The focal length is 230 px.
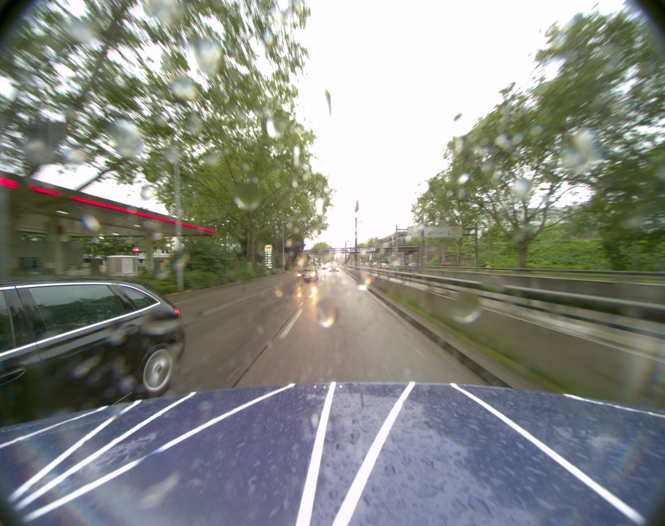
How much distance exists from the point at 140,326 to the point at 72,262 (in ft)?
79.4

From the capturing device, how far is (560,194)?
28.8 m

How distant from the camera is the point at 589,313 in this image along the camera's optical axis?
9373 millimetres

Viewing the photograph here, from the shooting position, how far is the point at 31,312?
6.02 feet

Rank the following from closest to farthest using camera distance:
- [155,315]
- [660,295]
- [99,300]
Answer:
[99,300]
[155,315]
[660,295]

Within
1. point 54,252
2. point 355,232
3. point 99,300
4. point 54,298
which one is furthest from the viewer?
point 355,232

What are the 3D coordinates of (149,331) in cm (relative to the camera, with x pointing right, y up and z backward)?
(-223, -79, -282)

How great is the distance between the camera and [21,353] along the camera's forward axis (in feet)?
5.64

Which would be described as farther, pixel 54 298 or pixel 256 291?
pixel 256 291

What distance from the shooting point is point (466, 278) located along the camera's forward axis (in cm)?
1811

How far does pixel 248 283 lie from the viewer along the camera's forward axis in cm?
1914

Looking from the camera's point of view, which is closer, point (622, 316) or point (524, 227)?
point (622, 316)

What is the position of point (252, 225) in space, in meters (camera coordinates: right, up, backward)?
(-8.83, 4.28, -25.23)

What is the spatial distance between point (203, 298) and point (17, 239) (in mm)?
6841

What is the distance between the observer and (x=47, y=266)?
15.8 meters

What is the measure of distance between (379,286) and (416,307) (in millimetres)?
5755

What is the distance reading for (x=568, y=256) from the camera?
143ft

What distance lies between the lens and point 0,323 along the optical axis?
68.6 inches

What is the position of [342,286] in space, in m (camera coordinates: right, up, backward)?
(0.60, -1.45, -16.39)

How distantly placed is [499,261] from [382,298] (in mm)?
50597

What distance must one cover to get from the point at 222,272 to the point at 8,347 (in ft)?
53.0

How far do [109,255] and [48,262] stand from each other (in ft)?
100

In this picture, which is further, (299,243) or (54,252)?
(299,243)
